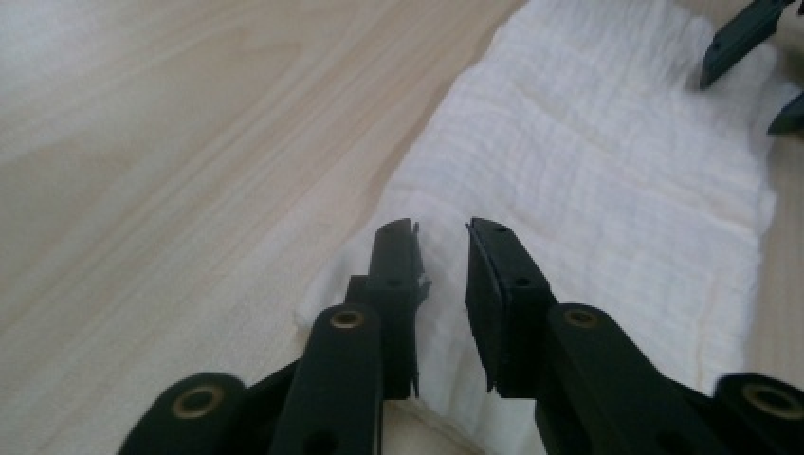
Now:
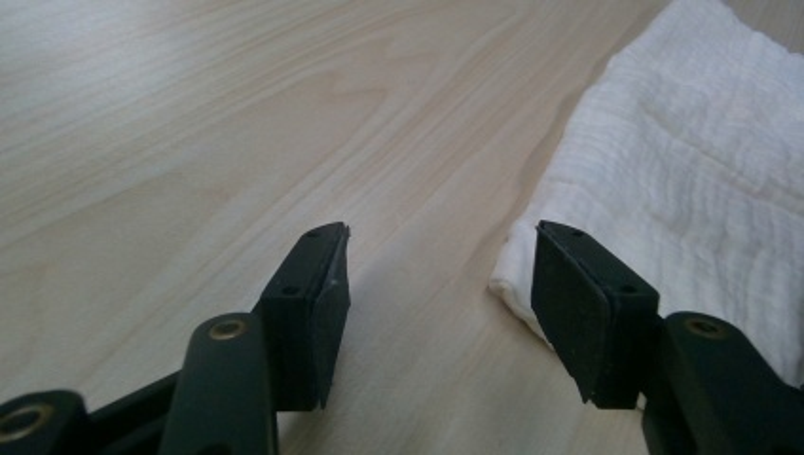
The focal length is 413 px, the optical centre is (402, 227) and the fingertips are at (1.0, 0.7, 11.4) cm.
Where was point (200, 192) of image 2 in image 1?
[98, 160]
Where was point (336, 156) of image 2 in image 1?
[247, 115]
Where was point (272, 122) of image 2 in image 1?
[177, 83]
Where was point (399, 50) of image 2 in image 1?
[314, 3]
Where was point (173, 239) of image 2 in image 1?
[70, 210]
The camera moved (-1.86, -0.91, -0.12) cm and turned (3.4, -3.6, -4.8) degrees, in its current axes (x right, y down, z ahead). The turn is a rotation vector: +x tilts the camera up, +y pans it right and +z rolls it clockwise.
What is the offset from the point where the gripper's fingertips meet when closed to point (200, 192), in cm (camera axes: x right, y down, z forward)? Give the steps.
Same point in image 1: (98, 160)
Lens distortion: small
Corrected for the turn = (98, 160) rotated by (-3.4, 3.6, 4.8) degrees = (144, 164)
Parallax in x = 144 - 200 = -56 px
Pixels from centre = 144 - 402 = -258 px
Depth = (focal length * move right - pixels from centre * move ahead) / parallax = (413 * (-1.86) - (-258) * (-0.12)) / (-56) = (-768.18 - 30.96) / (-56) = -799.14 / (-56) = 14.3 cm
Right of the camera = (x - centre x) * depth / focal length = (200 - 402) * 14.3 / 413 = -7.0 cm
Down from the camera = (y - centre y) * depth / focal length = (192 - 227) * 14.3 / 413 = -1.2 cm
From the fingertips = (right, down, depth) - fingertips = (-7.0, -1.2, 14.3) - (1.0, 0.7, 11.4) = (-8.0, -1.9, 2.9) cm
Would the fingertips close on that exact spot? no
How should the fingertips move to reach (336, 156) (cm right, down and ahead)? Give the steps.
Same point in image 1: (247, 115)
Lens distortion: small
Corrected for the turn = (247, 115) rotated by (-3.4, 3.6, 4.8) degrees = (286, 132)
Parallax in x = 286 - 336 = -50 px
Pixels from centre = 286 - 402 = -116 px
Depth = (focal length * move right - pixels from centre * move ahead) / parallax = (413 * (-1.86) - (-116) * (-0.12)) / (-50) = (-768.18 - 13.92) / (-50) = -782.1 / (-50) = 15.6 cm
Right of the camera = (x - centre x) * depth / focal length = (336 - 402) * 15.6 / 413 = -2.5 cm
Down from the camera = (y - centre y) * depth / focal length = (156 - 227) * 15.6 / 413 = -2.7 cm
From the fingertips = (right, down, depth) - fingertips = (-2.5, -2.7, 15.6) - (1.0, 0.7, 11.4) = (-3.5, -3.4, 4.2) cm
Would the fingertips close on that exact spot? no
